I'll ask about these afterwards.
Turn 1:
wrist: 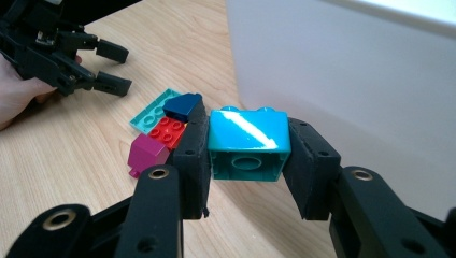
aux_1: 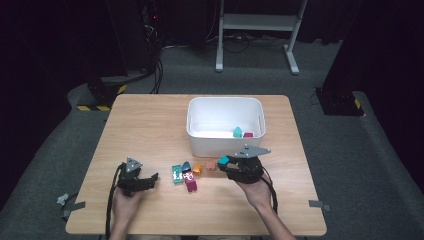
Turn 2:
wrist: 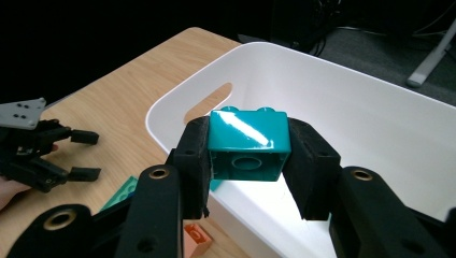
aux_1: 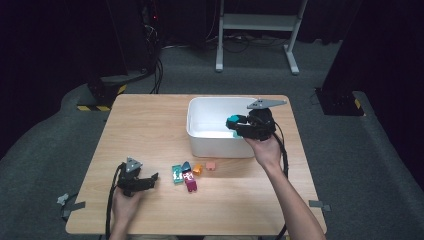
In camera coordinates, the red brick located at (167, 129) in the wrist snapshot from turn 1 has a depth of 23.5 centimeters.
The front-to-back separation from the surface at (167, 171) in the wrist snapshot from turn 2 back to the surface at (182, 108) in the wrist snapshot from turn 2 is 19.2 centimeters.
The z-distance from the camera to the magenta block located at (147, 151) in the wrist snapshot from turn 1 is 20.6 centimeters.
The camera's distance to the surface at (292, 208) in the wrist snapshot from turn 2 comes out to 29.5 centimeters.
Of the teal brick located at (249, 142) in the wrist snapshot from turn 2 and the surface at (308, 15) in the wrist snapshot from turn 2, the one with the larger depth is the surface at (308, 15) in the wrist snapshot from turn 2.
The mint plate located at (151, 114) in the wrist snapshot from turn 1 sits 26.9 centimeters from the camera.
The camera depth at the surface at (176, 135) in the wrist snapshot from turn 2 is 27.3 centimeters.
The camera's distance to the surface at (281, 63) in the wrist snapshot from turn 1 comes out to 15.9 centimeters.
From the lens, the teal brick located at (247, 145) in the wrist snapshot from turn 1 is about 9.4 centimeters away.
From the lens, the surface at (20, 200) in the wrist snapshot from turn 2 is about 35.6 centimeters away.
